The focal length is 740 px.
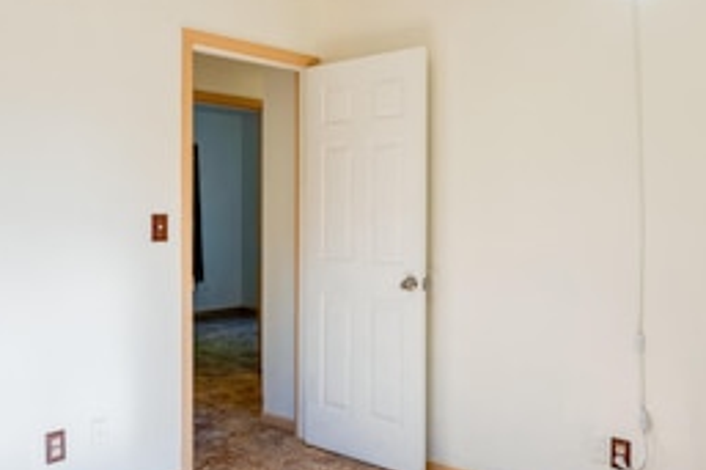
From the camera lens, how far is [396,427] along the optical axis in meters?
3.55

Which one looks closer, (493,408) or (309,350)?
(493,408)

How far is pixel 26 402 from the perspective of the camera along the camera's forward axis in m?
2.86

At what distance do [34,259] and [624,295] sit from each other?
2304mm

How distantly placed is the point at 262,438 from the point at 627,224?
2296 millimetres

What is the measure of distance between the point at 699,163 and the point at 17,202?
2.55 metres

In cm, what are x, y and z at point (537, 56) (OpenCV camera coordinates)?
(77, -75, 310)

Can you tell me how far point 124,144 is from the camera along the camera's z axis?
3126mm

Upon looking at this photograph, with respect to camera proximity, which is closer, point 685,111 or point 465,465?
point 685,111

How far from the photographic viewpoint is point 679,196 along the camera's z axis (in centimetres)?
273

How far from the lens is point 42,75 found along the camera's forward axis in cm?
285

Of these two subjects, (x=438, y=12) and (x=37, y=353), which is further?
(x=438, y=12)

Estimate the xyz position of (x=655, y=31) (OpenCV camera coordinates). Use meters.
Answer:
(1.13, -0.77, 2.78)

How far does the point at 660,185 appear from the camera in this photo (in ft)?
9.10

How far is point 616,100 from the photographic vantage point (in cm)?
288

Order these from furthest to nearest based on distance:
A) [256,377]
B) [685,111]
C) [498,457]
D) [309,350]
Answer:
[256,377] > [309,350] > [498,457] > [685,111]

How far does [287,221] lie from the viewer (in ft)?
14.2

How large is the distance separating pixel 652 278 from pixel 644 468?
28.4 inches

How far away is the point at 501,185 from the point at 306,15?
150cm

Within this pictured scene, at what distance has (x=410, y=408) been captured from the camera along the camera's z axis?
3489 mm

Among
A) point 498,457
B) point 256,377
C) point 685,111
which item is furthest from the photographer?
point 256,377

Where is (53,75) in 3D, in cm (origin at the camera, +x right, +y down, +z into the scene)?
(-119, -63, 289)

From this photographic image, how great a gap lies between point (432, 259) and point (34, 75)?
74.9 inches
